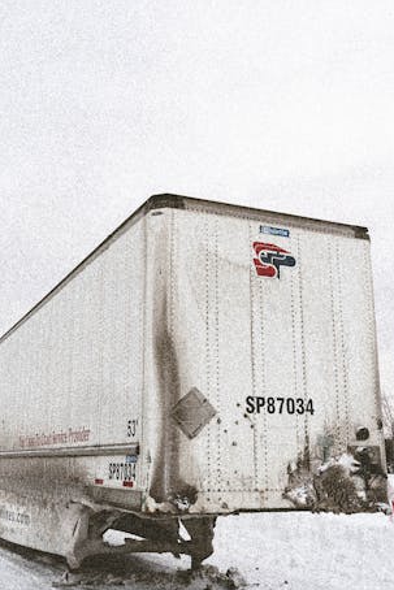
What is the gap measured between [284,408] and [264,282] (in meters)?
1.31

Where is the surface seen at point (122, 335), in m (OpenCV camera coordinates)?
(-0.79, 0.44, 7.09)

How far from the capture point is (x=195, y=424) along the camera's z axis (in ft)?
20.5

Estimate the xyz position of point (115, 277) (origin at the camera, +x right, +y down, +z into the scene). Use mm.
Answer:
(-924, -194, 7555)

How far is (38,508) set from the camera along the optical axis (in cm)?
950

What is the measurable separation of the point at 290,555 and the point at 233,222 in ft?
20.2

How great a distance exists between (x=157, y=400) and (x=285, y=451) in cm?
145

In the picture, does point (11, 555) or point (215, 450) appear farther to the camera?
point (11, 555)

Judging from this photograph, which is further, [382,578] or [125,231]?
[382,578]

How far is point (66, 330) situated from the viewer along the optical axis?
30.1 feet

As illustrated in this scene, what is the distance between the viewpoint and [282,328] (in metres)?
7.01

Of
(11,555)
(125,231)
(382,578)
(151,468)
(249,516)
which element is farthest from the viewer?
(249,516)

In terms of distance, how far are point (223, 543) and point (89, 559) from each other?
8.23ft

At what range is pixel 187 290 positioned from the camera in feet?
21.5

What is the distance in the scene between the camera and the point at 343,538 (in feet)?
37.7

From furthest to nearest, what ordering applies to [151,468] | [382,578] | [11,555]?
[11,555] → [382,578] → [151,468]

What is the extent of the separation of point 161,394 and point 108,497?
1566 mm

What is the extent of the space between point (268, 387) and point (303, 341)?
699 mm

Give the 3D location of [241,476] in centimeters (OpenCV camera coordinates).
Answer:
(42, 173, 638)

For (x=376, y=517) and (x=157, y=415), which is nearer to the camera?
(x=157, y=415)

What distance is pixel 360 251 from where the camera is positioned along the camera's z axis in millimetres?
7819

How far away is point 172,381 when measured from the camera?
20.5 ft

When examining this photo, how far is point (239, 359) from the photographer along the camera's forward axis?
666cm
